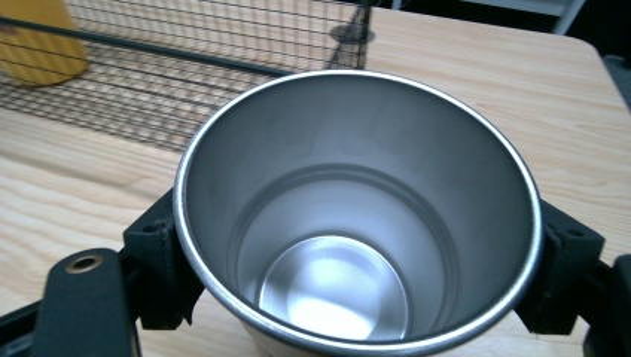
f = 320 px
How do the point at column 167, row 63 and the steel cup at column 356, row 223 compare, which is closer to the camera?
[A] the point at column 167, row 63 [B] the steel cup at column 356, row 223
[B]
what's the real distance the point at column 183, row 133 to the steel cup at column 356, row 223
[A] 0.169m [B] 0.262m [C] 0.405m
[A]
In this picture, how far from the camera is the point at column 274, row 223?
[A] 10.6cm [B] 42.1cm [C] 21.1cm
[A]
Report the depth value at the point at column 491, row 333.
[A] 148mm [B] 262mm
[A]
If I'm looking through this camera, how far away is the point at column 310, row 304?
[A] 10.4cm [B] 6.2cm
[A]
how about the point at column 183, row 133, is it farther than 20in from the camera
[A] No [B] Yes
[A]
